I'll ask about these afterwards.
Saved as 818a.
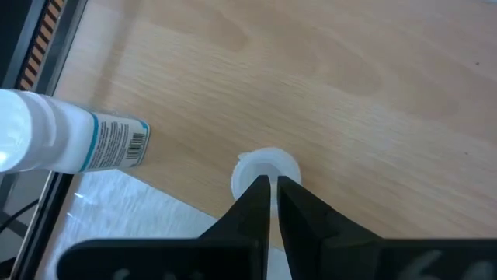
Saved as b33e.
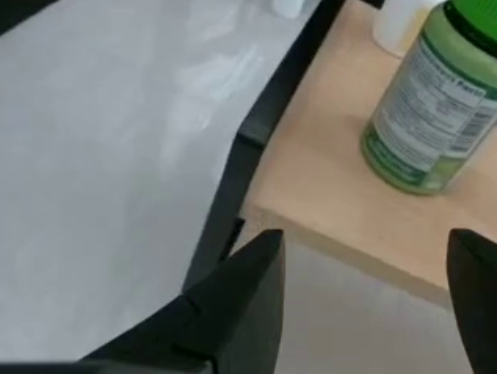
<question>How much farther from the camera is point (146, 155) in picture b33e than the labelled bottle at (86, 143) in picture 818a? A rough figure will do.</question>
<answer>26 centimeters</answer>
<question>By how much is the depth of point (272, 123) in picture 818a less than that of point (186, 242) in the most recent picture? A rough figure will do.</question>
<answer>17 centimeters</answer>
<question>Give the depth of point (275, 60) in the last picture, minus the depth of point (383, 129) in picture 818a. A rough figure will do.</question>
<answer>34 centimeters</answer>
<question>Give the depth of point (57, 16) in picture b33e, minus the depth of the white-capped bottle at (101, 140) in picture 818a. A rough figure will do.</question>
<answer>32 centimeters</answer>
